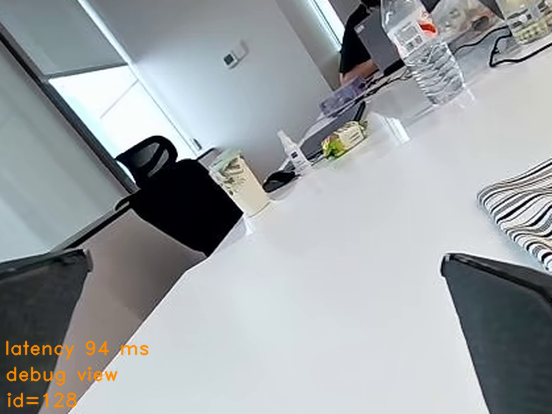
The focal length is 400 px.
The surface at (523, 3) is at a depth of 689 mm.
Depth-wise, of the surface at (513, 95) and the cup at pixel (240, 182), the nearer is the surface at (513, 95).
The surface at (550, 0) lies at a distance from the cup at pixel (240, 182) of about 650 mm.
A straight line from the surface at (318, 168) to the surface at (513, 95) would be 493 mm long.
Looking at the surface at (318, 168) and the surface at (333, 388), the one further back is the surface at (318, 168).
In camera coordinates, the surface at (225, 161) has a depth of 924 mm.
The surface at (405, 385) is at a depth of 230 mm.
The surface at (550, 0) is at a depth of 676 mm.
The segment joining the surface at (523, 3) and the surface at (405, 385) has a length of 716 mm.
